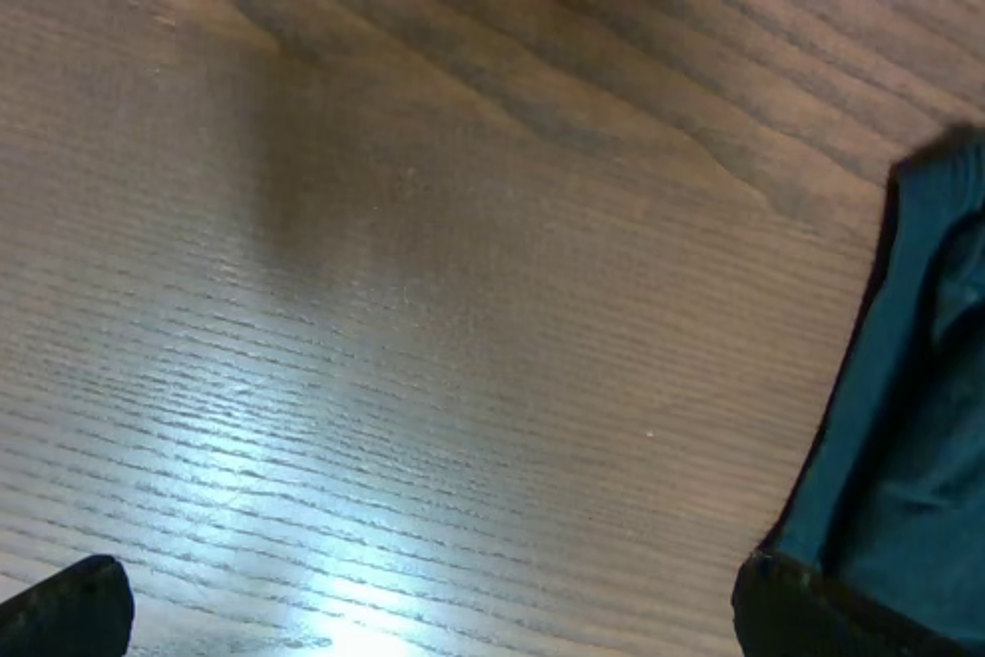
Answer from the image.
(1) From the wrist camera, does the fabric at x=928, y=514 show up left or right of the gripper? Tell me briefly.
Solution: Right, judging by the image.
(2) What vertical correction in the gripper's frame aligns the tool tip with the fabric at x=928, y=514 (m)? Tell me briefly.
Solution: Go 0.088 meters down.
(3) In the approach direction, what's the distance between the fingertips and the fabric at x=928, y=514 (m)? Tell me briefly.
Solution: 0.123 meters forward.
